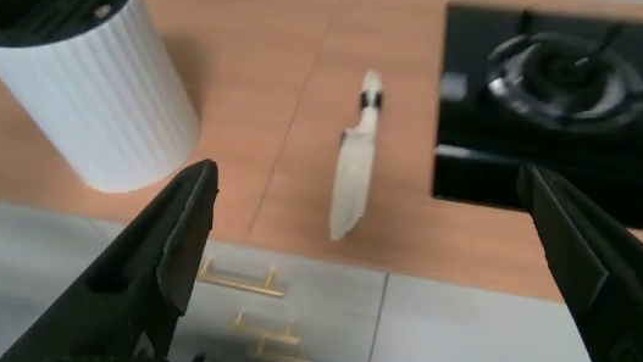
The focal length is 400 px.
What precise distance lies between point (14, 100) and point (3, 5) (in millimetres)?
258

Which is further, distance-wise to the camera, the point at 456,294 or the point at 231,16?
the point at 231,16

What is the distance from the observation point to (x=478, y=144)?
0.49 meters

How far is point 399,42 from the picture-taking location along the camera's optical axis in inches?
24.16

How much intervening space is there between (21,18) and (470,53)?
21.32 inches

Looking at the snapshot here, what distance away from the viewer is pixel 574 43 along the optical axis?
567mm

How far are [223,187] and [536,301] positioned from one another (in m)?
0.37

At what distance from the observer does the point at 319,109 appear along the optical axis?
21.40 inches

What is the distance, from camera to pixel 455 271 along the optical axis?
413mm

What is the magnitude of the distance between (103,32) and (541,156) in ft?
1.61

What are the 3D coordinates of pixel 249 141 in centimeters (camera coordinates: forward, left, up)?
(51.8, 9.2, 5.0)

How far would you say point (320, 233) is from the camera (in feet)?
1.45

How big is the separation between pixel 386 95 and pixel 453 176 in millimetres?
154

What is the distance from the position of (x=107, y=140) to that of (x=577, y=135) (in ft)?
1.82

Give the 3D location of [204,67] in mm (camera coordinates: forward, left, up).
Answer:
(604, 174, 170)

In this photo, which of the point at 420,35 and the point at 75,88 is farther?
the point at 420,35

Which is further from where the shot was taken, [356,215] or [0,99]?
[0,99]

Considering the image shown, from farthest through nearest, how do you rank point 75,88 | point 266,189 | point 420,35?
point 420,35 > point 266,189 > point 75,88

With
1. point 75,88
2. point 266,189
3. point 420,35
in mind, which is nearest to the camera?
point 75,88

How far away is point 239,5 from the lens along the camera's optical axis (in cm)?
69.1

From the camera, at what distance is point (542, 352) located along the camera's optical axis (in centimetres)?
56.9

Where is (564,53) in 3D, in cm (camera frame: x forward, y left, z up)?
(55.5, -35.2, 18.6)

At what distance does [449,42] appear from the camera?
0.60 meters
